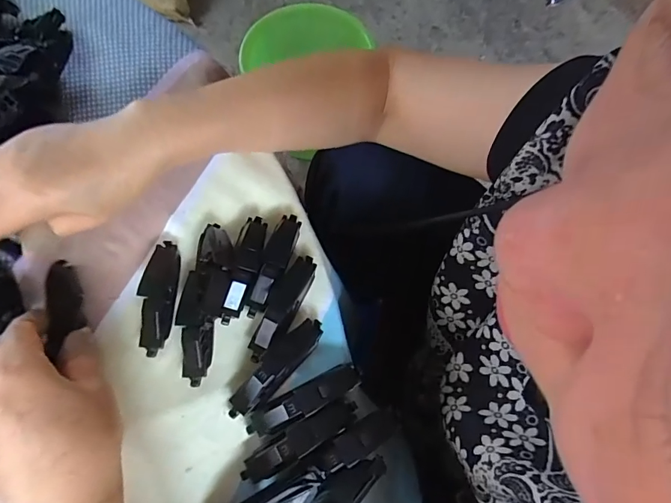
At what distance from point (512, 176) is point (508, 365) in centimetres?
13.5

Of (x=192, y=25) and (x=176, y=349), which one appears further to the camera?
(x=192, y=25)

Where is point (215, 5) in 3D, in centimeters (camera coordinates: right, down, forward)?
(-42.0, -86.6, 152.8)

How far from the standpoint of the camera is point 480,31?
1.450m

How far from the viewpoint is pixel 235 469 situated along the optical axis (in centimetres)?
27.9

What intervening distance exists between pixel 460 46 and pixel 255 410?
4.961 ft

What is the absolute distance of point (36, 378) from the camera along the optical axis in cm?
22.8

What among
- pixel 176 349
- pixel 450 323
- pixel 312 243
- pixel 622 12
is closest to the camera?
pixel 176 349

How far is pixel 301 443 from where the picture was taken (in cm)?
26.9

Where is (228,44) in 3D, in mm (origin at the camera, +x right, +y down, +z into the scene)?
(-349, -681, 1427)

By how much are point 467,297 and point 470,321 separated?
0.077 ft

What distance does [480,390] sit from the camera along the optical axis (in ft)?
1.053

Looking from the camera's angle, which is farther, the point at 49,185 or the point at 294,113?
the point at 294,113

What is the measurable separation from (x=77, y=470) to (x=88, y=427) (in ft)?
0.071

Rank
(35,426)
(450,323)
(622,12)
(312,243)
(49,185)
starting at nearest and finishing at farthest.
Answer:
1. (35,426)
2. (49,185)
3. (312,243)
4. (450,323)
5. (622,12)

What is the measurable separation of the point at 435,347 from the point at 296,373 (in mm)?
151

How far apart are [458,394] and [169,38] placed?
1.318ft

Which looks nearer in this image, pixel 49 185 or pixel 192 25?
pixel 49 185

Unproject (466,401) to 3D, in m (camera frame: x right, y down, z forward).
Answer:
(0.098, 0.112, 0.319)

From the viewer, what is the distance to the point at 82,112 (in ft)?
1.246

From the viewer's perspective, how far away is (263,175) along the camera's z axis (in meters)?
0.352

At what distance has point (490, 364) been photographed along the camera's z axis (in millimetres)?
317

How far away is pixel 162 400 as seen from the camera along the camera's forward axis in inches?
11.39
